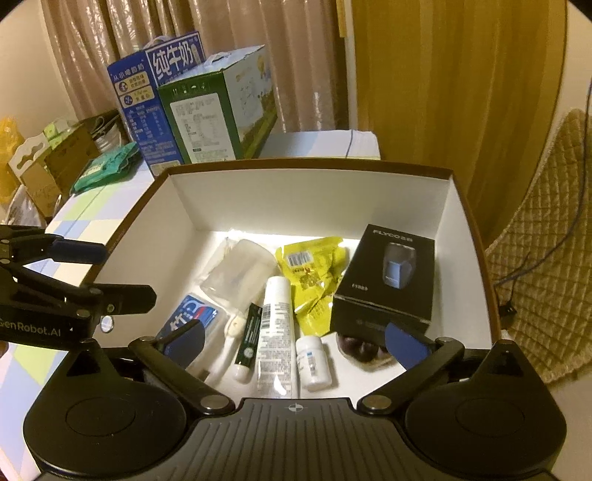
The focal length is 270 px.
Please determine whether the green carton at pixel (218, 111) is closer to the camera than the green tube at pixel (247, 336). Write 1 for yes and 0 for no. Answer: 0
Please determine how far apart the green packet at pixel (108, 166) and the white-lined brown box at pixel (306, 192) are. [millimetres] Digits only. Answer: 556
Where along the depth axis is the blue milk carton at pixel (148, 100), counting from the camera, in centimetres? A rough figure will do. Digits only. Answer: 38
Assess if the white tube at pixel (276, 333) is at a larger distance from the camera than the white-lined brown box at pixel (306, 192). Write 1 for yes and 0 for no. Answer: 0
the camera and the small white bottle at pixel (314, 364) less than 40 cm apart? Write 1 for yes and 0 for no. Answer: 1
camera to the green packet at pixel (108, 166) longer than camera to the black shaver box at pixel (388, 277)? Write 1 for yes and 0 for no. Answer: 1
